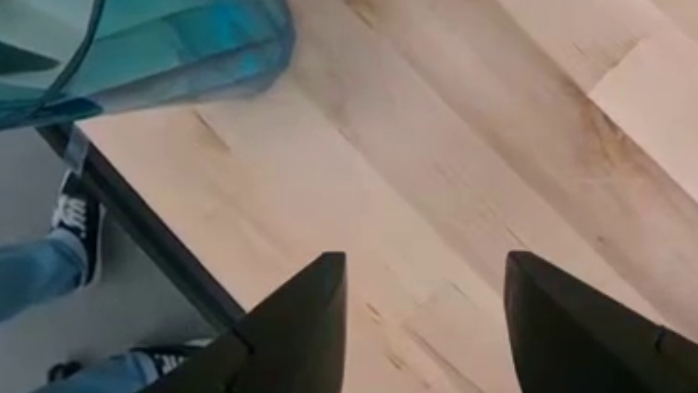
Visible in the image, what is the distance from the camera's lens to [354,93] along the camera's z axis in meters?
0.294

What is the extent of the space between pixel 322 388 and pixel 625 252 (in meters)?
0.227

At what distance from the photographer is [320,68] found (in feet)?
0.976

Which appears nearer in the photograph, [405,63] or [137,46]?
[137,46]

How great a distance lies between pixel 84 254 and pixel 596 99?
3.811ft

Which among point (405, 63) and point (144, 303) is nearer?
point (405, 63)

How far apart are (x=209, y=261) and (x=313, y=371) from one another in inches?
10.47

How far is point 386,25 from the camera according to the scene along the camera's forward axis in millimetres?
285

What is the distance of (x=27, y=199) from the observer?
4.446ft

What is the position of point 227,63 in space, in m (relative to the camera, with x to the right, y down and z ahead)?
(-0.047, -0.052, 0.238)

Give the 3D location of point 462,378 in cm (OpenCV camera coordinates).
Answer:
(5.5, 8.8, 29.8)

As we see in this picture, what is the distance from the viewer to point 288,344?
71 mm

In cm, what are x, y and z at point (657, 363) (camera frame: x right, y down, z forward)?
(3.4, 1.8, 6.6)

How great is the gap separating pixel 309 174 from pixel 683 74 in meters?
0.177

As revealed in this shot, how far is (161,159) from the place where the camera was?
33.0 centimetres

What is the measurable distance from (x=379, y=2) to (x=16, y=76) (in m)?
0.170

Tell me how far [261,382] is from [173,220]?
0.283 meters

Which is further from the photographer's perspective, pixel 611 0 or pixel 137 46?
pixel 611 0

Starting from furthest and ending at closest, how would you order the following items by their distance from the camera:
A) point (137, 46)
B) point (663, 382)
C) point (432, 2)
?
point (432, 2) → point (137, 46) → point (663, 382)

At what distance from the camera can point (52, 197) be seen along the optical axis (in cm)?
133.5

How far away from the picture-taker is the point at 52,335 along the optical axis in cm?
134.6

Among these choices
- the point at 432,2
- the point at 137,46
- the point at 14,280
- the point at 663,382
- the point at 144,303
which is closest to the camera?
the point at 663,382

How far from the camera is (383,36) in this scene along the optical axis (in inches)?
11.28
